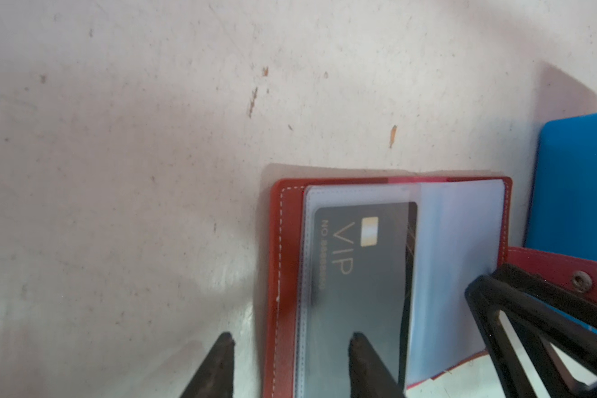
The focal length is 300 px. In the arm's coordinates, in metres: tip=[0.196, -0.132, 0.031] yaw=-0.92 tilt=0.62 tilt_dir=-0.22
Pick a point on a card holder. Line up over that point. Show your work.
Card holder: at (278, 289)
Going straight down, the gripper lands at: (266, 328)
Offset right in the picture ≈ 0.004 m
Offset up in the picture ≈ 0.013 m
Picture right, in the arm's axes = (cos(yaw), sin(yaw)) = (cos(-0.92), sin(-0.92)) = (0.606, -0.796)
Picture up, in the arm's axes = (-sin(yaw), cos(yaw)) = (0.796, 0.606)
Move = offset right × picture right + offset up × picture up = 0.004 × (0.606, -0.796) + 0.013 × (0.796, 0.606) = (0.013, 0.005) m
New position = tip + move = (0.196, -0.132) + (0.013, 0.005) = (0.209, -0.127) m
Distance to move = √(0.013² + 0.005²) = 0.014 m
Lined up before moving (within 0.02 m)? 0.014 < 0.02, so yes
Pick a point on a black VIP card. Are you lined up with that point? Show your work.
Black VIP card: at (363, 271)
Going straight down, the gripper lands at: (266, 328)
Offset right in the picture ≈ 0.040 m
Offset up in the picture ≈ 0.014 m
Picture right, in the arm's axes = (cos(yaw), sin(yaw)) = (cos(-0.92), sin(-0.92)) = (0.606, -0.796)
Picture up, in the arm's axes = (-sin(yaw), cos(yaw)) = (0.796, 0.606)
Move = offset right × picture right + offset up × picture up = 0.040 × (0.606, -0.796) + 0.014 × (0.796, 0.606) = (0.035, -0.023) m
New position = tip + move = (0.196, -0.132) + (0.035, -0.023) = (0.231, -0.155) m
Distance to move = √(0.035² + (-0.023)²) = 0.042 m
Lined up (within 0.02 m)? 0.042 ≥ 0.02, so no
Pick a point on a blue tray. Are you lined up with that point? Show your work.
Blue tray: at (579, 195)
Going straight down, the gripper lands at: (266, 328)
Offset right in the picture ≈ 0.183 m
Offset up in the picture ≈ 0.036 m
Picture right, in the arm's axes = (cos(yaw), sin(yaw)) = (cos(-0.92), sin(-0.92)) = (0.606, -0.796)
Picture up, in the arm's axes = (-sin(yaw), cos(yaw)) = (0.796, 0.606)
Move = offset right × picture right + offset up × picture up = 0.183 × (0.606, -0.796) + 0.036 × (0.796, 0.606) = (0.140, -0.124) m
New position = tip + move = (0.196, -0.132) + (0.140, -0.124) = (0.336, -0.256) m
Distance to move = √(0.140² + (-0.124)²) = 0.187 m
Lined up (within 0.02 m)? 0.187 ≥ 0.02, so no
